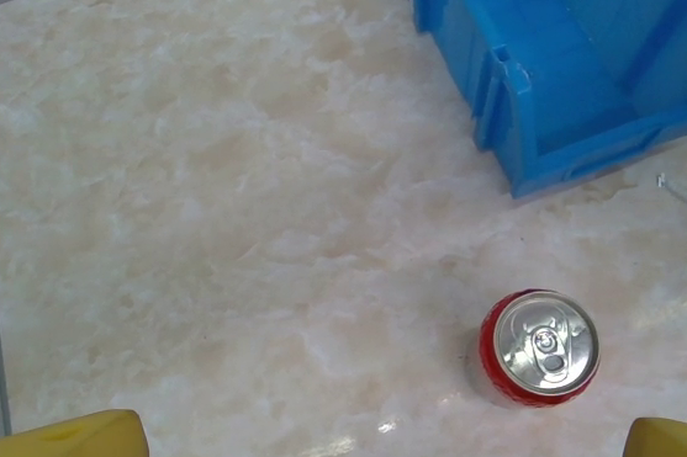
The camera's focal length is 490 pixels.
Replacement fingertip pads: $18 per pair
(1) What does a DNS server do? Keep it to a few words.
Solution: Translates domain names into IP addresses
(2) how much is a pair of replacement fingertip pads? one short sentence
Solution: A pair of replacement fingertip pads costs $18.
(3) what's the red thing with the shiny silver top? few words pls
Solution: A drink can
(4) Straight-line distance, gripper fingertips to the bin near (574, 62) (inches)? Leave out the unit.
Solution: 17.2
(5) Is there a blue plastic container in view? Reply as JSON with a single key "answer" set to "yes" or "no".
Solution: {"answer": "yes"}
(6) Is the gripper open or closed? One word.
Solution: Open
